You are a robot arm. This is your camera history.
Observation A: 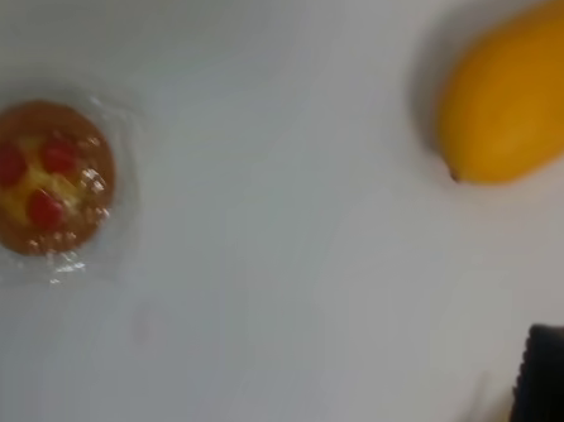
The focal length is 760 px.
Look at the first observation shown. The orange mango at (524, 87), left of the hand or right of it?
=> right
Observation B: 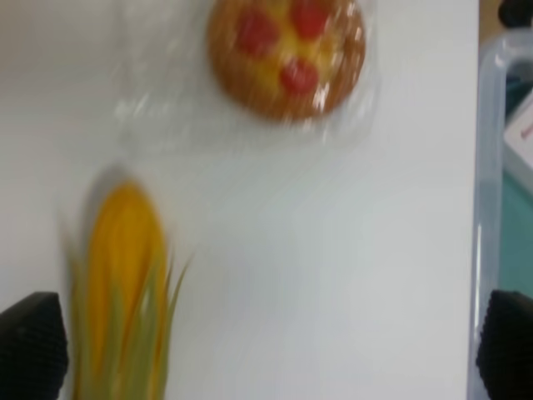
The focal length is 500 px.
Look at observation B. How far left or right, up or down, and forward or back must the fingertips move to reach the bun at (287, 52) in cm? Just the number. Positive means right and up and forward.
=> 0.7, 4.9, 14.4
